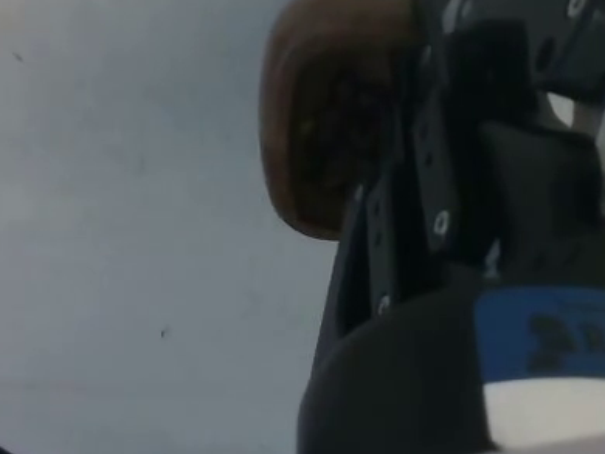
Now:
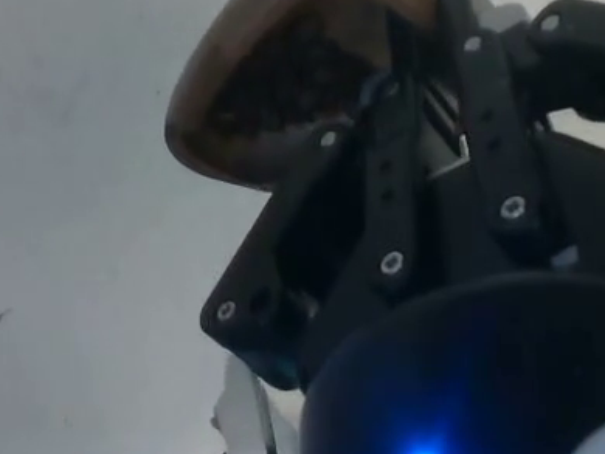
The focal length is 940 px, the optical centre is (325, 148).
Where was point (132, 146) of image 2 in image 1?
[223, 188]
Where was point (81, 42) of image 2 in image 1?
[125, 101]
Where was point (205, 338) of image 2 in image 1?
hidden
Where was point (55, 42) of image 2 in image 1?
[99, 104]
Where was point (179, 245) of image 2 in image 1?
[312, 269]
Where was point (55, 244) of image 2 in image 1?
[185, 275]
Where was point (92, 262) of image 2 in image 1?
[229, 288]
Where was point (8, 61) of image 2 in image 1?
[61, 126]
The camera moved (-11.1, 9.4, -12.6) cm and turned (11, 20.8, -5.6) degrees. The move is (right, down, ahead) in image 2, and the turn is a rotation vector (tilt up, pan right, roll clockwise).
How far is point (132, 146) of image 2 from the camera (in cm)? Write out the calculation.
In image 1: (223, 188)
Lens distortion: small
Corrected for the turn = (223, 188) rotated by (-11, -20.8, 5.6) degrees = (-177, 360)
Disparity in x = -177 - 132 = -309 px
Pixels from centre = -177 - 325 = -502 px
Depth = (focal length · move right - pixels from centre · move ahead) / disparity = (940 · (-11.1) - (-502) · (-12.6)) / (-309) = (-10434 - 6325.2) / (-309) = -16759.2 / (-309) = 54.2 cm
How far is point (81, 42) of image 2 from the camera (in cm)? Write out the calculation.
In image 1: (125, 101)
Lens distortion: small
Corrected for the turn = (125, 101) rotated by (-11, -20.8, 5.6) degrees = (-287, 250)
Disparity in x = -287 - 81 = -368 px
Pixels from centre = -287 - 325 = -612 px
Depth = (focal length · move right - pixels from centre · move ahead) / disparity = (940 · (-11.1) - (-612) · (-12.6)) / (-368) = (-10434 - 7711.2) / (-368) = -18145.2 / (-368) = 49.3 cm
